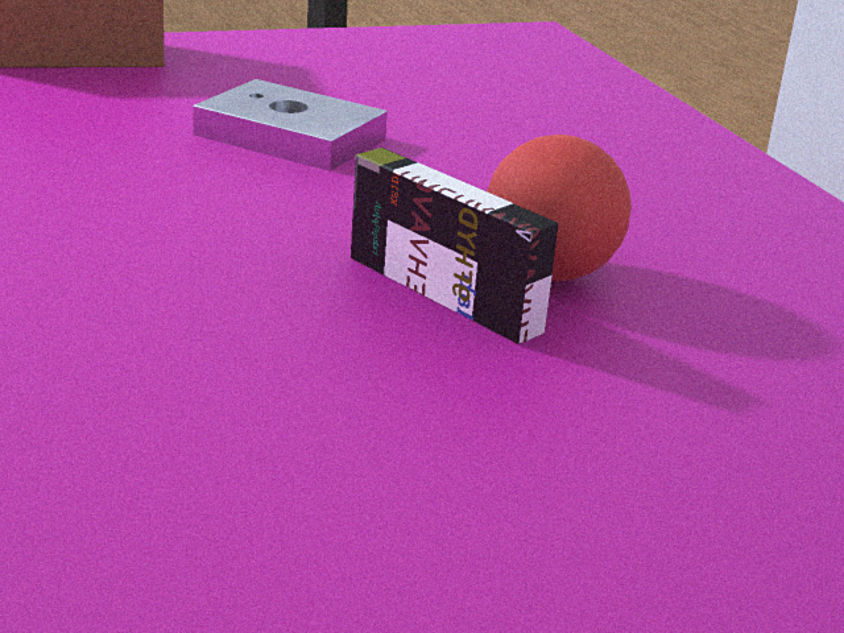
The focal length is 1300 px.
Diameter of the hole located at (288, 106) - 22 mm
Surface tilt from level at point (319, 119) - 0 deg
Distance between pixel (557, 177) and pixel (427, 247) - 64 mm
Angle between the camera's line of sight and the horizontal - 28 deg
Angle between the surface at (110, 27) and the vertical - 0 deg
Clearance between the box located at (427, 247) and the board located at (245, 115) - 102 mm
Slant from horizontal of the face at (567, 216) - 75 deg
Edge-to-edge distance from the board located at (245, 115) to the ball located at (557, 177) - 124 mm
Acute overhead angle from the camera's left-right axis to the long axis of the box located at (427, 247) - 45 deg
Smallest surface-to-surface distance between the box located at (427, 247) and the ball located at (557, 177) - 15 mm
